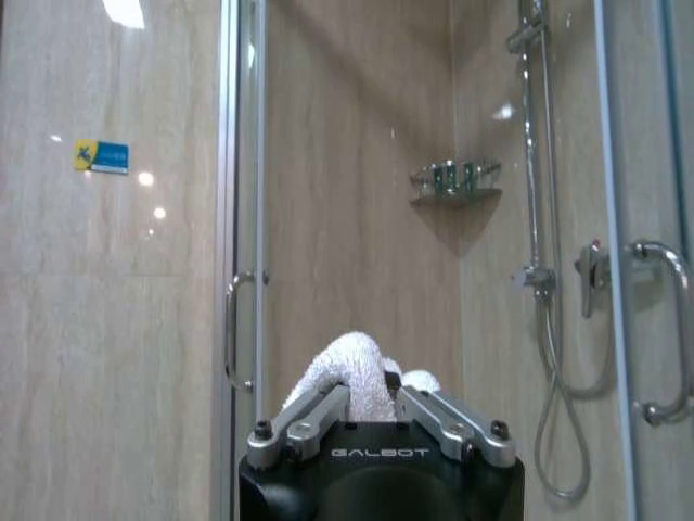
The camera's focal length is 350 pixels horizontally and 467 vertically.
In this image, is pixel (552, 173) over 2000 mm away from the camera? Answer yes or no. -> no
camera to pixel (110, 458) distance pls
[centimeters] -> 89.7 cm
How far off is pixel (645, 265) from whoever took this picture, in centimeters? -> 41.9 cm
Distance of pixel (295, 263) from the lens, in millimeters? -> 1115 mm
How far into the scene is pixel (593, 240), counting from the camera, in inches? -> 35.1 in
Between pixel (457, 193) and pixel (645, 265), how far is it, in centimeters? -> 86.1 cm
